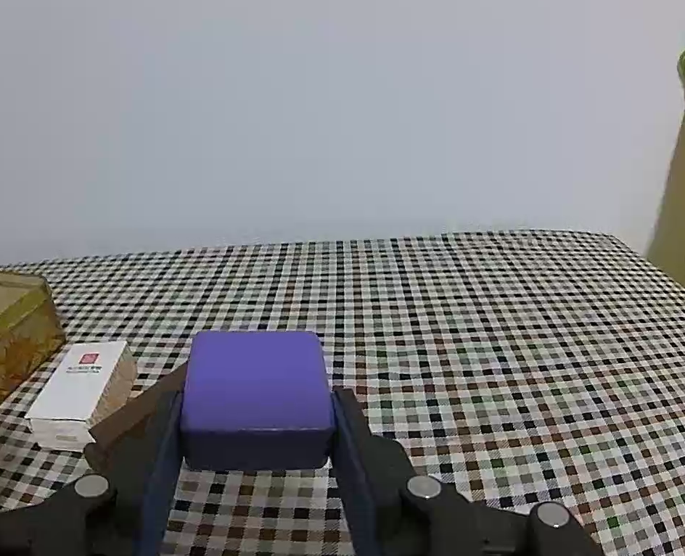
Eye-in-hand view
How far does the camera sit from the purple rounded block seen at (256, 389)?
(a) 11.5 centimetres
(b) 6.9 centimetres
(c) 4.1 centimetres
(a)

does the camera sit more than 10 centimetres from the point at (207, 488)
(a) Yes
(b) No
(a)

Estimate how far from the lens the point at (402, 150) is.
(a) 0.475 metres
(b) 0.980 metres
(a)

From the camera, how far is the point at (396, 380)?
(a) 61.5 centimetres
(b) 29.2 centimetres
(b)

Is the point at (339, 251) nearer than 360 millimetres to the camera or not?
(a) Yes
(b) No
(b)

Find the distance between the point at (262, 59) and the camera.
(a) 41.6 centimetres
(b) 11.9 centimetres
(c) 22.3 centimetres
(a)

